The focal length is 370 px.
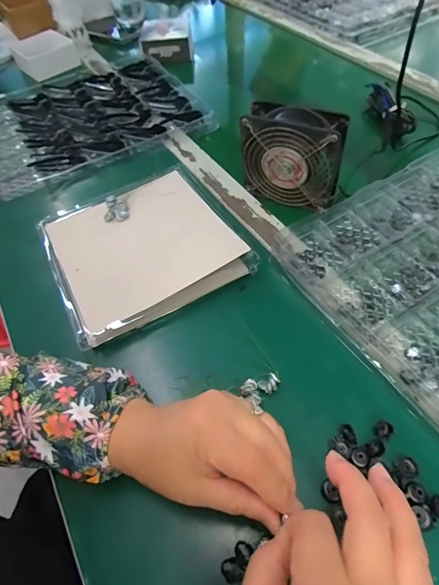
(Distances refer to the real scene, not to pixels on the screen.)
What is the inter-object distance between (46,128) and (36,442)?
566 mm

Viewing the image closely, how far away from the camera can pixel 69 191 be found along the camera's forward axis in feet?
1.838

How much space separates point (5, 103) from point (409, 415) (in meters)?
0.817

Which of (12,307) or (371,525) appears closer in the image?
(371,525)

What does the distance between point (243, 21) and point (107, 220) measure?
0.916 m

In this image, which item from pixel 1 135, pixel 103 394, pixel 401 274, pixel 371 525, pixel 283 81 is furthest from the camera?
pixel 283 81

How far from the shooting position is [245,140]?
0.452 metres

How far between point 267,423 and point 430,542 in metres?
0.162

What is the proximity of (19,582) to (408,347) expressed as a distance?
0.503 m

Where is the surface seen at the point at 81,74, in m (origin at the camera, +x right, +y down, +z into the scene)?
(-0.282, -0.444, 0.736)

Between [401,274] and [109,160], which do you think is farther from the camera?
[109,160]

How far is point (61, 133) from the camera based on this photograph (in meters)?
0.624

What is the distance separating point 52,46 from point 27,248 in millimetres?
498

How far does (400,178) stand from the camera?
0.478 meters

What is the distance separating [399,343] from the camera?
1.142 feet

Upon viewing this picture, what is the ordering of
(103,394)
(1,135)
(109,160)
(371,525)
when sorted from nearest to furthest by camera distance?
(371,525) → (103,394) → (109,160) → (1,135)

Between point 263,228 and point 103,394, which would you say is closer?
point 103,394

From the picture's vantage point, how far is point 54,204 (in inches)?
21.56

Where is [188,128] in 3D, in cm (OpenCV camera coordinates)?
(-5.2, -27.5, 60.6)

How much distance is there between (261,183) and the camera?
0.494m

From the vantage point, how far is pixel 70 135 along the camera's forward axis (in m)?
0.617

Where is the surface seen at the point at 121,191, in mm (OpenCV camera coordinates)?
(-135, -139, 499)

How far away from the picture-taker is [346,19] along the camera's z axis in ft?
2.604
